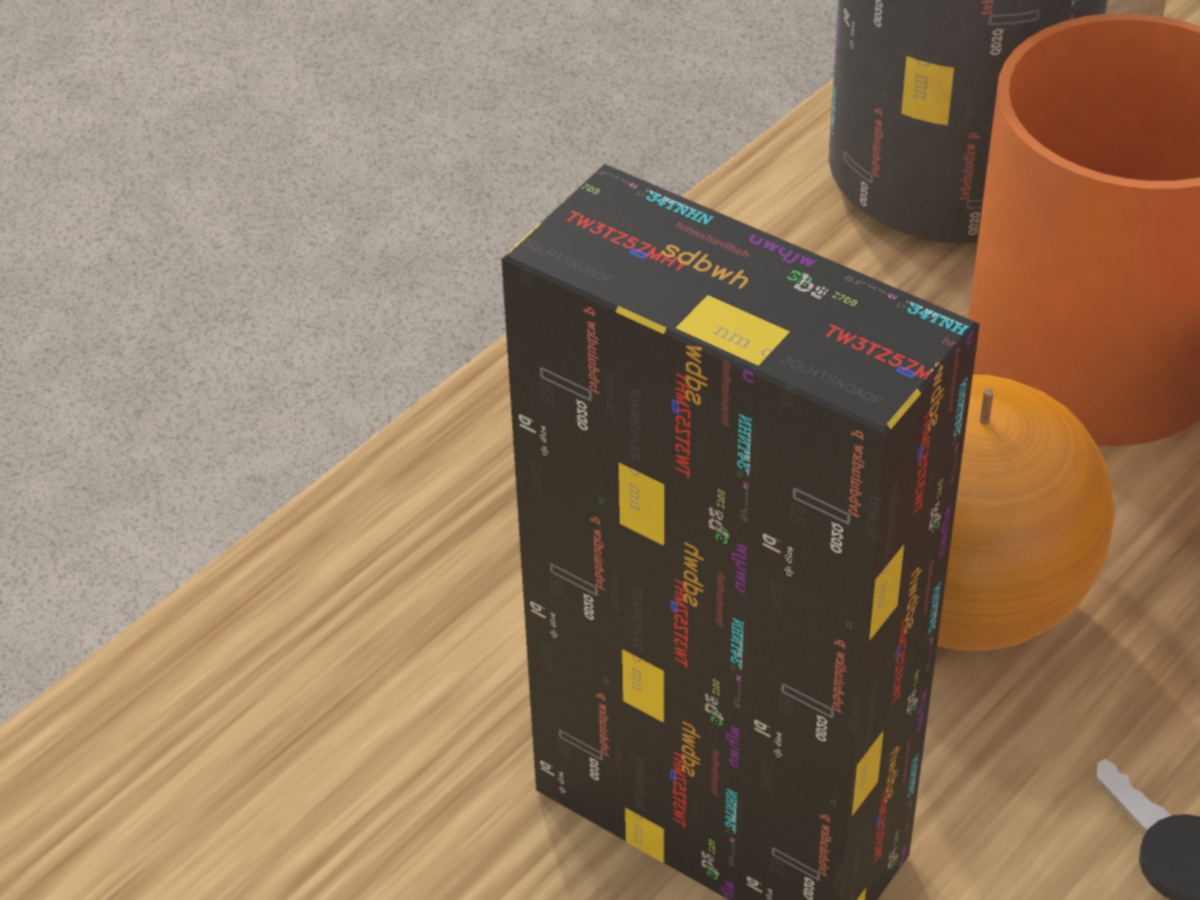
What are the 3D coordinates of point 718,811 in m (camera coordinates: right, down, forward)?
(0.027, 0.083, 0.538)

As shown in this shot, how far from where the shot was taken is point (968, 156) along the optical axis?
2.277ft

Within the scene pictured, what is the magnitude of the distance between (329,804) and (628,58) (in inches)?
69.00

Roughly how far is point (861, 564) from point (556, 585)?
9.2cm

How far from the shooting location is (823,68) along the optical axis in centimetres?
225.3

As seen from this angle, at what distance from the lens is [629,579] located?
50.1 centimetres

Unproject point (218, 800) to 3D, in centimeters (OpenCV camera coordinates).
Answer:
(-9.5, 8.7, 58.5)

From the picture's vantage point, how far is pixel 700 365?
1.451 ft

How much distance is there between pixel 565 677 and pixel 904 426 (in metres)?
0.14

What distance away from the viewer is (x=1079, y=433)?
23.14 inches

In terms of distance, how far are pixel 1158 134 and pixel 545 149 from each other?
1.53 metres

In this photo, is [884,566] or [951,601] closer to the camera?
[884,566]

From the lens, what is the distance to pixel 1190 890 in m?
0.56

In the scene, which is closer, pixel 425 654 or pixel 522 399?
pixel 522 399

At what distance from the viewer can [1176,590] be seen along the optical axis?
0.63 metres

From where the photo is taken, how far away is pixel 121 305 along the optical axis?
6.680 feet

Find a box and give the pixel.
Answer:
[730, 537]

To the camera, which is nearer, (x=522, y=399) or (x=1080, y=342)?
(x=522, y=399)
